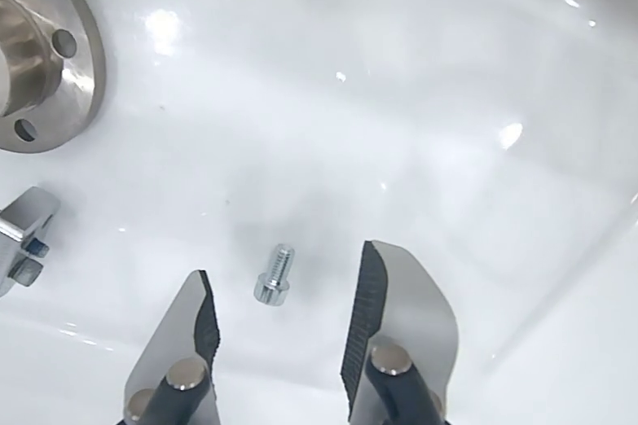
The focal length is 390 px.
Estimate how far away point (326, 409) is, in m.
0.21
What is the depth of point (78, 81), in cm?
10.9
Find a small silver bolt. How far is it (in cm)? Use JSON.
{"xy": [274, 275], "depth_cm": 15.2}
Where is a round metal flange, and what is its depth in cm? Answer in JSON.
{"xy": [0, 63], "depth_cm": 9.3}
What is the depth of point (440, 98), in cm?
12.0
